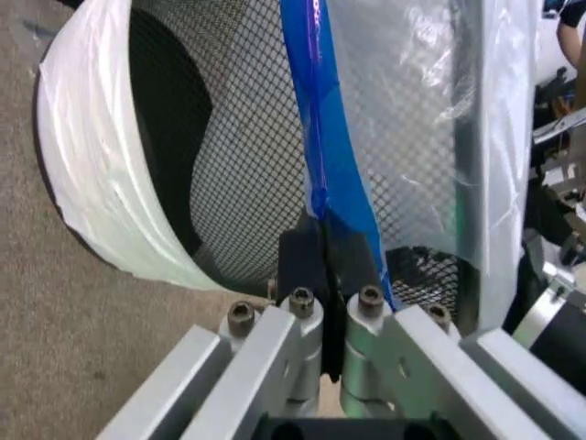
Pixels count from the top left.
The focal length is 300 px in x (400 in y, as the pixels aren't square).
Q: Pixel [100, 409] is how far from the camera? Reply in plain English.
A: I'd say 33.6 cm.
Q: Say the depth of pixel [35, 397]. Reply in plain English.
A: Maybe 29.6 cm.
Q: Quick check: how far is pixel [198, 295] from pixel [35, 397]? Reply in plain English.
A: Roughly 20.9 cm in a straight line.
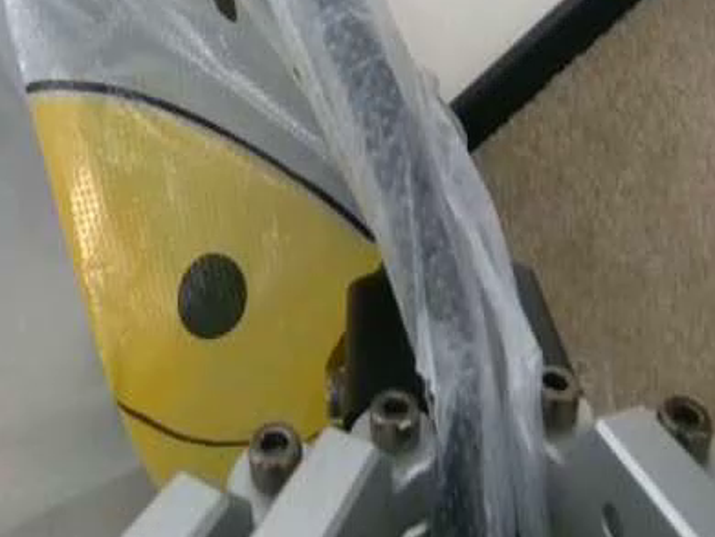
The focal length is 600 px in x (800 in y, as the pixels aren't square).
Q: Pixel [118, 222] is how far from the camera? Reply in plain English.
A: I'd say 12.6 cm.
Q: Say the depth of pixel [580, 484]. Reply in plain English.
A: Maybe 8.6 cm.
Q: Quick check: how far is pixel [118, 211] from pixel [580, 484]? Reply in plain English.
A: Roughly 9.8 cm in a straight line.
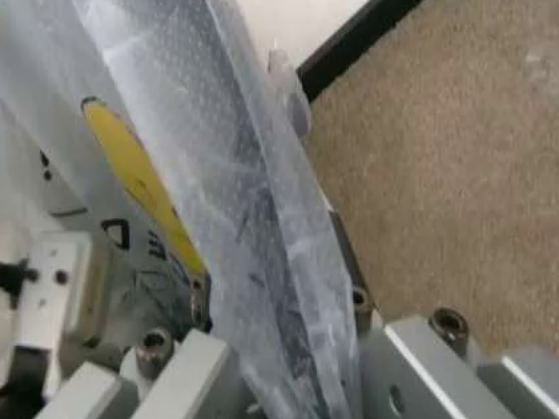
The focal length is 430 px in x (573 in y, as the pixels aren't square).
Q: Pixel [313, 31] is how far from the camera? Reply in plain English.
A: I'd say 53.9 cm.
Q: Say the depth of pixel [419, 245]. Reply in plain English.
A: Maybe 49.3 cm.
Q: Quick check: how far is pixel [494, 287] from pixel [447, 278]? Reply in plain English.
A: Roughly 4.1 cm in a straight line.
